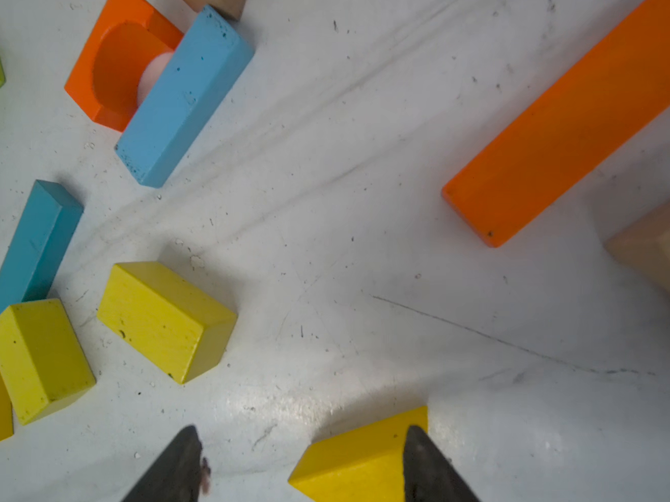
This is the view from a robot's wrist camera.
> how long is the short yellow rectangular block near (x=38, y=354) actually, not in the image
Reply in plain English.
End to end, the short yellow rectangular block near (x=38, y=354) spans about 63 millimeters.
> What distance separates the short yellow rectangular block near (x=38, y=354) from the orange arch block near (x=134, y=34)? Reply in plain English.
Going straight from the short yellow rectangular block near (x=38, y=354) to the orange arch block near (x=134, y=34) covers 172 millimeters.
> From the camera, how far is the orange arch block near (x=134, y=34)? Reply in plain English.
The camera's distance to the orange arch block near (x=134, y=34) comes out to 173 millimeters.
